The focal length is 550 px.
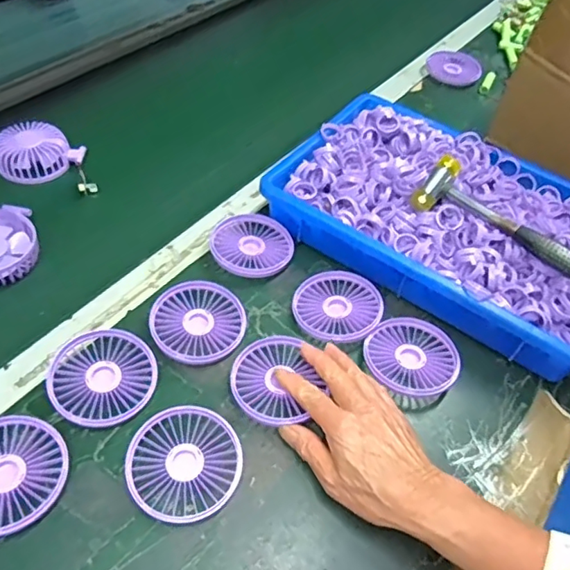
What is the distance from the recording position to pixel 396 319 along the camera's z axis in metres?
0.543

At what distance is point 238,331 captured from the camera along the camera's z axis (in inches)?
20.45

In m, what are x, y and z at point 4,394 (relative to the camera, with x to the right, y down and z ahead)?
(-0.241, 0.094, 0.469)

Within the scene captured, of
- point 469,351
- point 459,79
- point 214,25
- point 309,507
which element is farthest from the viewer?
point 214,25

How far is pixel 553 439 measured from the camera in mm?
485

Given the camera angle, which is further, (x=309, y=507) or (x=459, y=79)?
(x=459, y=79)

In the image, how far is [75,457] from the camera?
1.410 ft

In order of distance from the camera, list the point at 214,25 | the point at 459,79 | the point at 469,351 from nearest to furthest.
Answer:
the point at 469,351 < the point at 459,79 < the point at 214,25

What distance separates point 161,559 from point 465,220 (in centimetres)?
40.9

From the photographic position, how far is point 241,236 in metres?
0.593

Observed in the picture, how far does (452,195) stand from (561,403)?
22.6cm

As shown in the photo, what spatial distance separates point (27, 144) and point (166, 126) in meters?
0.341

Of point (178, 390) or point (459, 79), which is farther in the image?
point (459, 79)

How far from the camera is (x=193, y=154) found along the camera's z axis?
3.272 ft

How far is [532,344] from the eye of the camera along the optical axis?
19.27 inches

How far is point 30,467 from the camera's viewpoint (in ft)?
1.364

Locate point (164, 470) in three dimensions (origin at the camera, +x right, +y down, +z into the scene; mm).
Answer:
(-94, 145, 426)

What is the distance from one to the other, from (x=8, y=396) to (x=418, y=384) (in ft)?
1.186

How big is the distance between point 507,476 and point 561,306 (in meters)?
0.165

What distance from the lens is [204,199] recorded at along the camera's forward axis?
100.9 centimetres

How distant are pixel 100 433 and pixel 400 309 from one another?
31.3cm

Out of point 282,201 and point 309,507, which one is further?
point 282,201

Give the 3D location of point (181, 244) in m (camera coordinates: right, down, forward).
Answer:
(-0.113, -0.044, 0.595)
